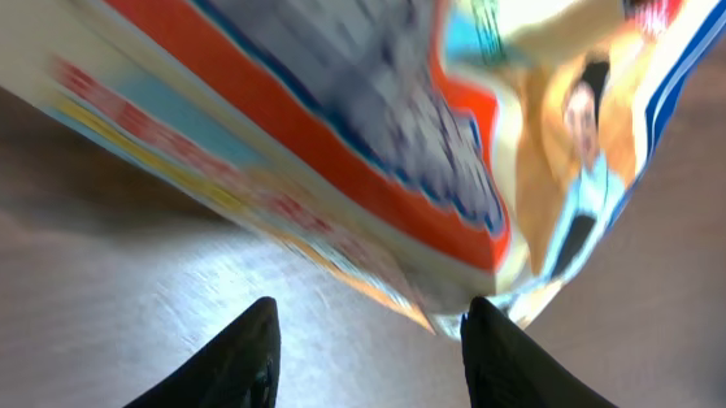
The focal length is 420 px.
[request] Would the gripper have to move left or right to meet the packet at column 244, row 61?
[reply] Left.
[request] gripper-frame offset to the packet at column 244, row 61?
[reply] Left by 2.7 centimeters, then up by 5.3 centimeters, then forward by 2.5 centimeters.
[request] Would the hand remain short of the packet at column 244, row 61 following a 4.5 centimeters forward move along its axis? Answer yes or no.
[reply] No.
